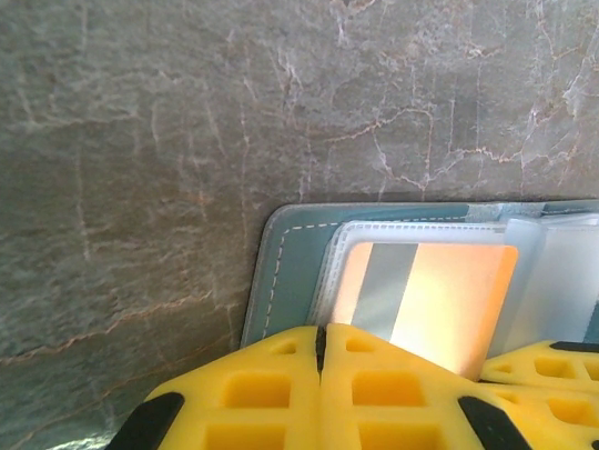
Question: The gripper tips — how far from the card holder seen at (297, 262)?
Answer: The gap is 2.2 centimetres.

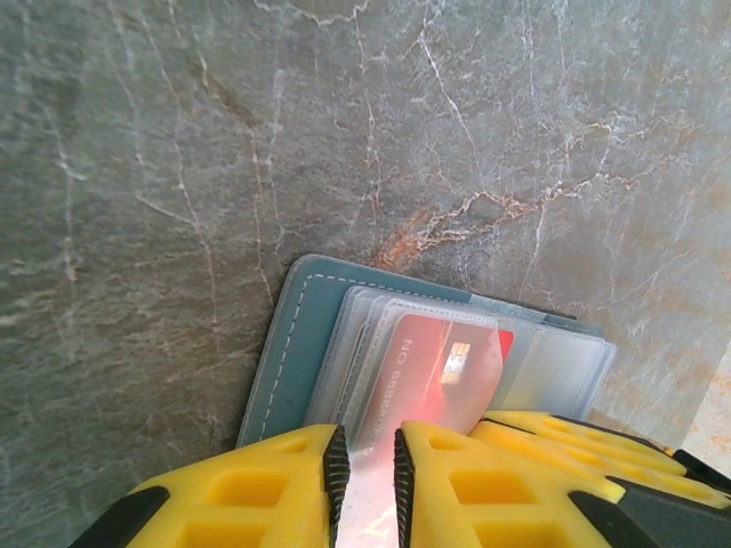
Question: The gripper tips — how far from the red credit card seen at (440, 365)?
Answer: The gap is 2.8 centimetres.

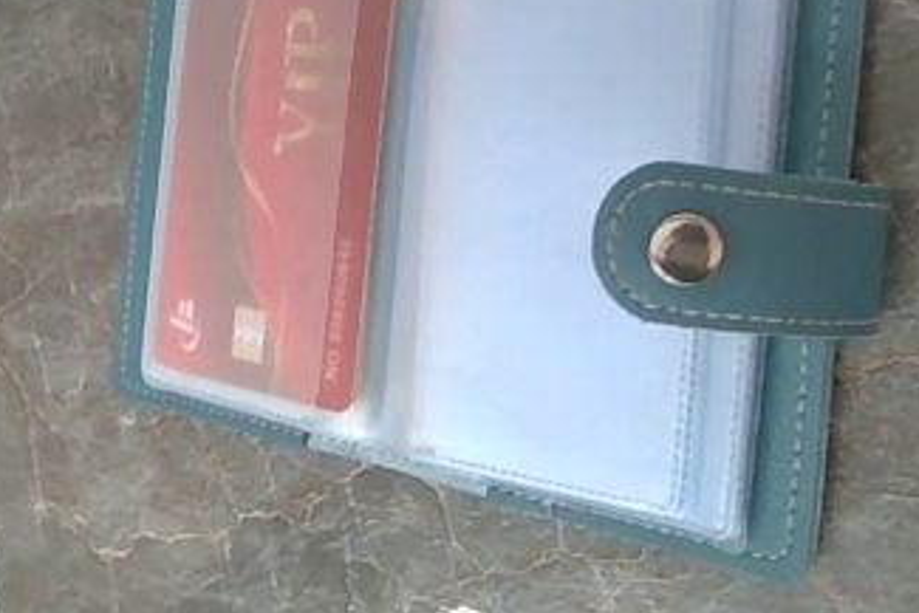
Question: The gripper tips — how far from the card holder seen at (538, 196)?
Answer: The gap is 10.0 centimetres.

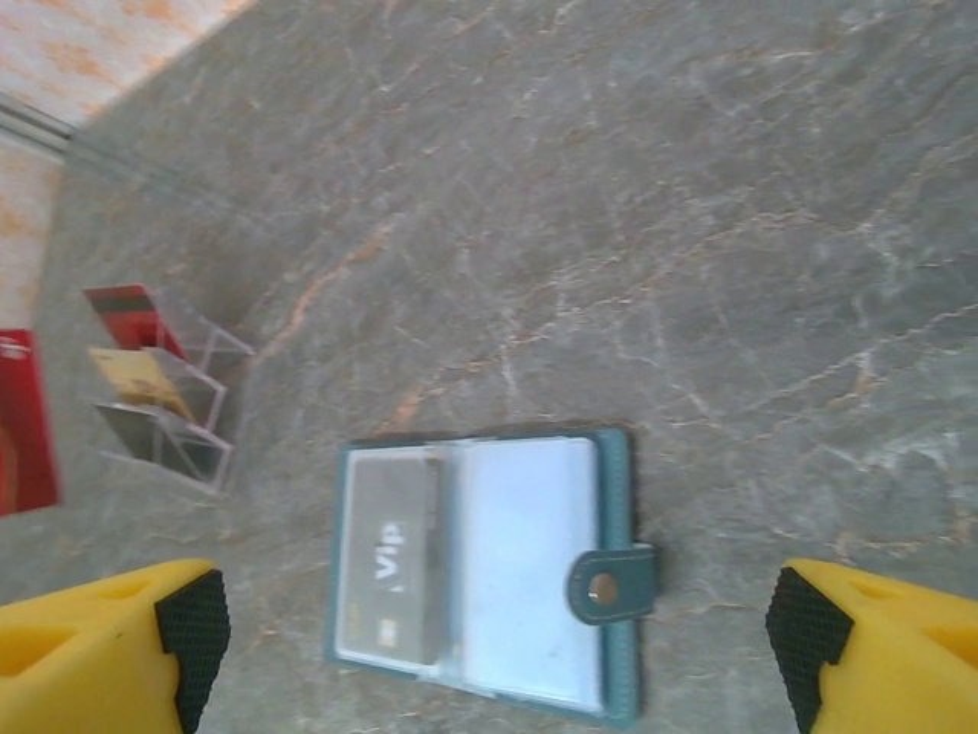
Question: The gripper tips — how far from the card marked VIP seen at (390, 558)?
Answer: The gap is 19.0 centimetres.

